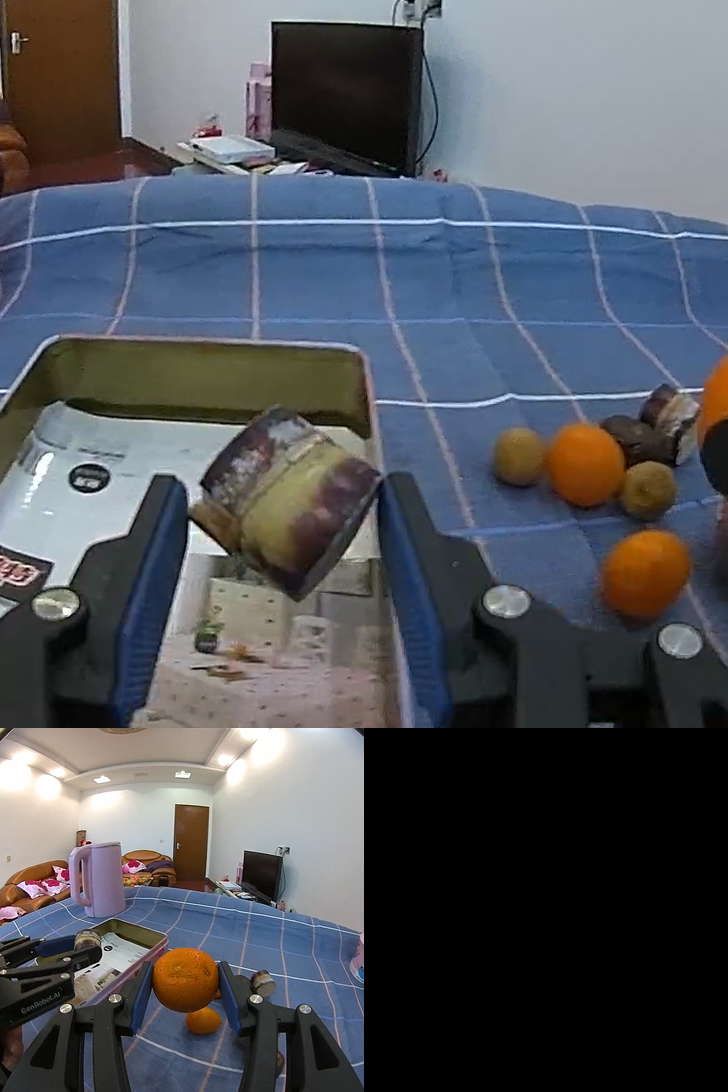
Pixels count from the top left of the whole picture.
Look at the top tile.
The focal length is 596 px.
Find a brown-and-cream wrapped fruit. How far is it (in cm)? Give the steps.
Position in the image: (289, 517)
Endpoints: (242, 560), (327, 433)
Apparent size = sqrt((327 - 242)^2 + (560 - 433)^2) = 153 px
Real size ≈ 3.0 cm
Distance from the camera = focal length * real size / apparent size = 596 * 3.0 / 153 = 11.7 cm
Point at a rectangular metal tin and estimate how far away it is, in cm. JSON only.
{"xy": [202, 355], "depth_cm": 26.9}
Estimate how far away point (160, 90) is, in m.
3.53
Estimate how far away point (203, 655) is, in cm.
17.7
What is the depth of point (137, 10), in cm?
358.8
